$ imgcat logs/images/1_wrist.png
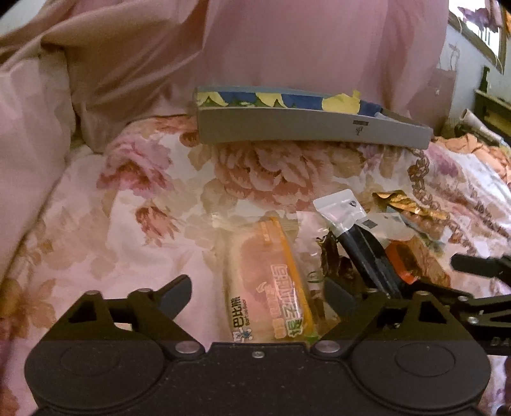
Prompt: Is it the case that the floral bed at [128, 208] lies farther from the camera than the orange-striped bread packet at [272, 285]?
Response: yes

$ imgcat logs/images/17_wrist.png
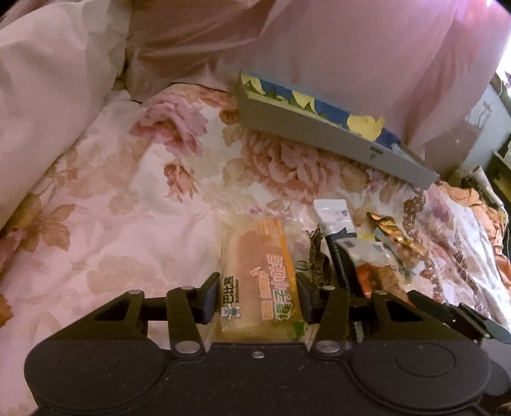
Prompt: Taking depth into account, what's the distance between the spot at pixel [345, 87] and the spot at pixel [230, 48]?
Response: 11.8 inches

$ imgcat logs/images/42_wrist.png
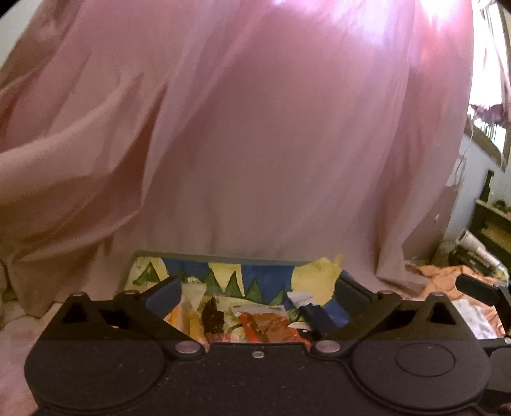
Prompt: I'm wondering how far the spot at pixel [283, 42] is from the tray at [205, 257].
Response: 16.5 inches

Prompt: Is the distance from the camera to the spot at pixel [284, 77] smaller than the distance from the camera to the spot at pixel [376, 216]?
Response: yes

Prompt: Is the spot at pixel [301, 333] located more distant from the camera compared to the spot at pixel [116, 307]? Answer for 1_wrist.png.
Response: yes

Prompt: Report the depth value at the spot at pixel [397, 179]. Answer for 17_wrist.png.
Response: 13.9 inches

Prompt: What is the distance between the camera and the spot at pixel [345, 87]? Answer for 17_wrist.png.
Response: 19.3 inches

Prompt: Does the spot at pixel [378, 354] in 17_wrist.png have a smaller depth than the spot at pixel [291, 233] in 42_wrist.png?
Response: yes

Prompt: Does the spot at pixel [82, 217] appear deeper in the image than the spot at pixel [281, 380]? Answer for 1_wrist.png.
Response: yes

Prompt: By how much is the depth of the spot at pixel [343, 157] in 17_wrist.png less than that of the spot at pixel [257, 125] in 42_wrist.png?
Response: 2.6 inches

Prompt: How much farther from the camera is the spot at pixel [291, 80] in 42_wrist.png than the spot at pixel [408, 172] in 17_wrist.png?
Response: 2.1 inches

